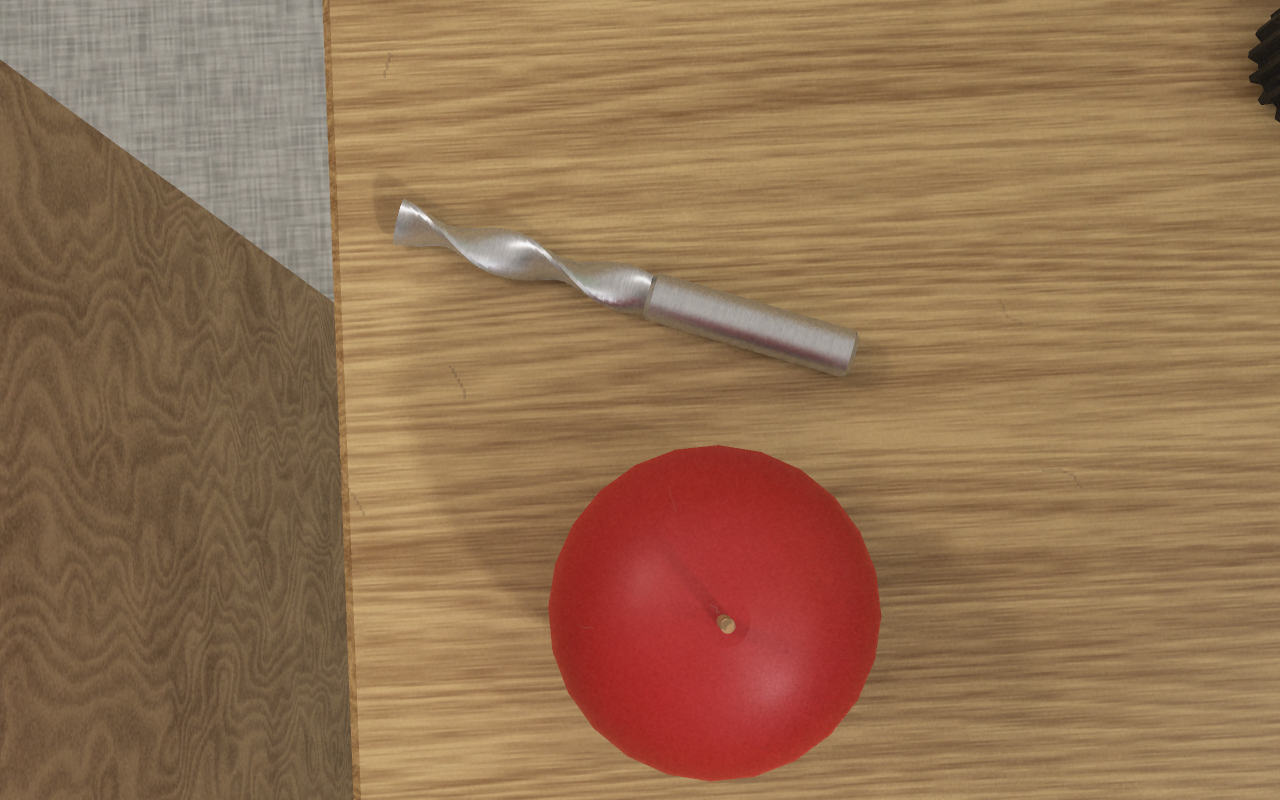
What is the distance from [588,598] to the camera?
25.2 centimetres

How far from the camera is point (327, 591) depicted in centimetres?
111.0

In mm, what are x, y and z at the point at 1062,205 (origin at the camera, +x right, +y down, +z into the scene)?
(93, -43, 309)

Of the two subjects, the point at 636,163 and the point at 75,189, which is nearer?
the point at 636,163

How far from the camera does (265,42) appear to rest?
1.267 m

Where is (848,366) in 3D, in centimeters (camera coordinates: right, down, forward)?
(4.4, -0.7, 29.7)

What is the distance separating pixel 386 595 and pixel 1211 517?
0.585 ft

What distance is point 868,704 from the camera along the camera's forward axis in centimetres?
30.0

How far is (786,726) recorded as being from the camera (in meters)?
0.249

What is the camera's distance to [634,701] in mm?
248

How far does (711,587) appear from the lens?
0.801ft

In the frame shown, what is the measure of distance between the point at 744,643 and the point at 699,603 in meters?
0.010

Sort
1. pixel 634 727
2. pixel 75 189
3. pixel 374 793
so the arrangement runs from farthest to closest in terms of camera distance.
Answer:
pixel 75 189 > pixel 374 793 > pixel 634 727

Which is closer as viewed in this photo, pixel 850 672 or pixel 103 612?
pixel 850 672

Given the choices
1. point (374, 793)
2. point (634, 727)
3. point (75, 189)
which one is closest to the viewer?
point (634, 727)

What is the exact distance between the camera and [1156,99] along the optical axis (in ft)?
1.022

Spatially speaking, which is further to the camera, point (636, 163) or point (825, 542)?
point (636, 163)

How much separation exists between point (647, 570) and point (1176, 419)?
13.2 cm

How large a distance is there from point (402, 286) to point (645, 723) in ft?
0.371

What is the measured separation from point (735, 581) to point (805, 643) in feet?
0.054

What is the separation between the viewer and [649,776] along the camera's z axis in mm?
299

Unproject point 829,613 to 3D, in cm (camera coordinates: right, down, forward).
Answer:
(3.3, 3.8, 24.8)

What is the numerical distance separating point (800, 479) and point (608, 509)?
3.6 centimetres
